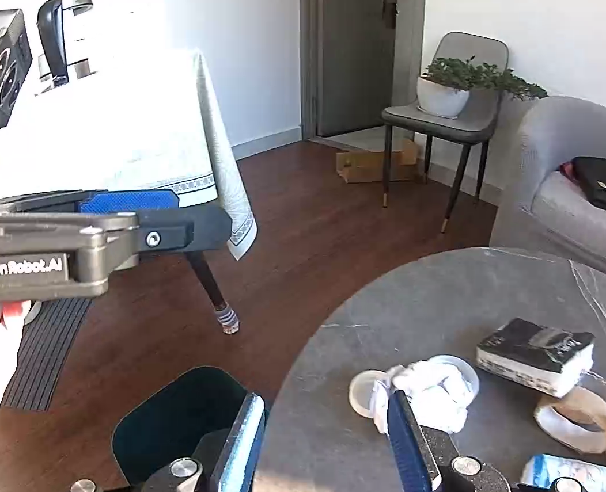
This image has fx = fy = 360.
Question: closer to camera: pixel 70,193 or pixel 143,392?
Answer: pixel 70,193

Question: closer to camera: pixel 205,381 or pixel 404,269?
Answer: pixel 404,269

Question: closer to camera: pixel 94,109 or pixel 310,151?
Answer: pixel 94,109

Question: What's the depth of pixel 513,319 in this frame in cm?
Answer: 23.3

